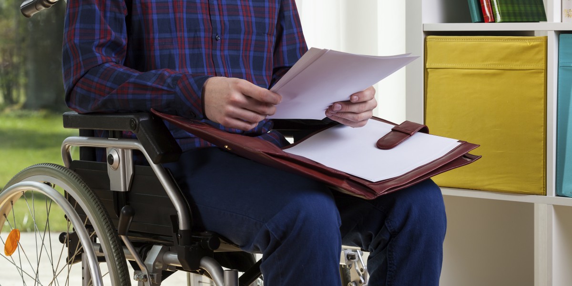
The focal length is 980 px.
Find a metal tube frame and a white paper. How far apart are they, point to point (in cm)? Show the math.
Metal tube frame: at (134, 146), depth ≈ 146.9 cm
White paper: at (366, 152), depth ≈ 157.9 cm
Offset in the image plane ≈ 35.7 cm
Depth offset = 157.9 - 146.9 = 11.0 cm
Straight-line distance = √(offset in the image plane² + depth offset²) = √(35.7² + 11.0²) = 37.4 cm
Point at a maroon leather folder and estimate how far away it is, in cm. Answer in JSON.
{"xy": [325, 171], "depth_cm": 143.2}
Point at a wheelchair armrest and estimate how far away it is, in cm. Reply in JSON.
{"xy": [133, 124], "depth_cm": 145.3}
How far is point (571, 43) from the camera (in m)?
2.03
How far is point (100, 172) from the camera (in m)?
1.56
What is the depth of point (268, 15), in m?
1.79
